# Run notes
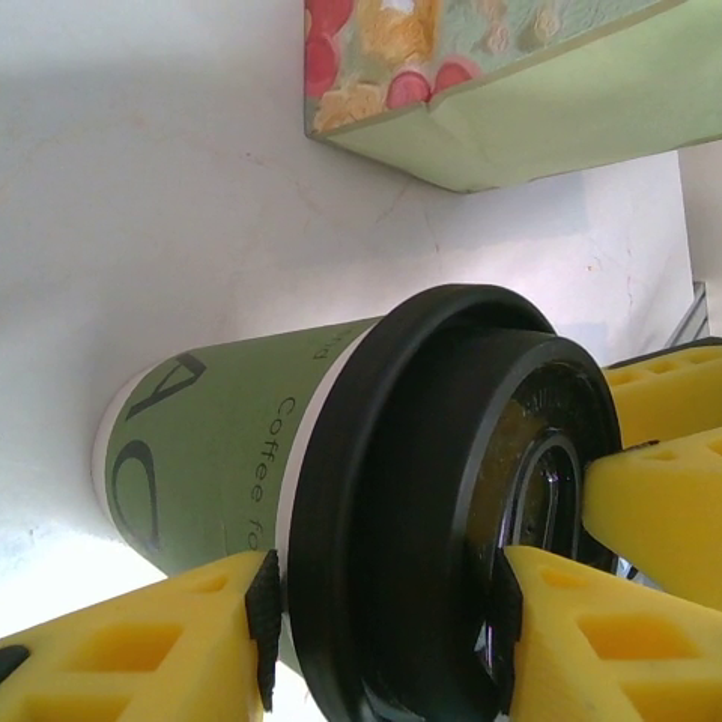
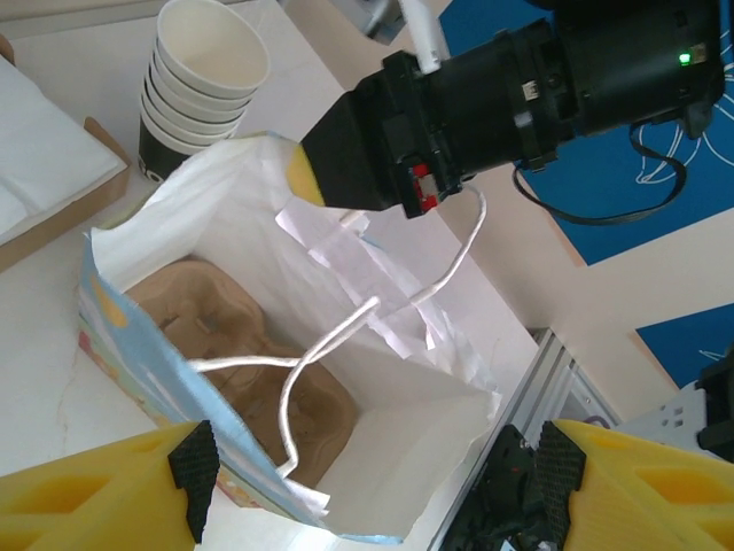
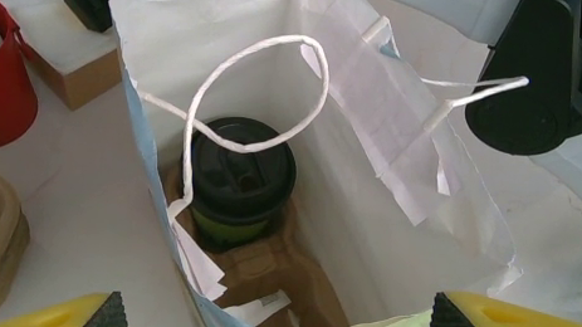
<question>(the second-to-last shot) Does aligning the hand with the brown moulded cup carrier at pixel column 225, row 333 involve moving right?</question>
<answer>No</answer>
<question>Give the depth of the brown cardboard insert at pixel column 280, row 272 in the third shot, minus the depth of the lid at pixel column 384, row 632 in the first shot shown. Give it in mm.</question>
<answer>337 mm</answer>
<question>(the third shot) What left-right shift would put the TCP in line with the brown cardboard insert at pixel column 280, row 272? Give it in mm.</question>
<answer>7 mm right</answer>
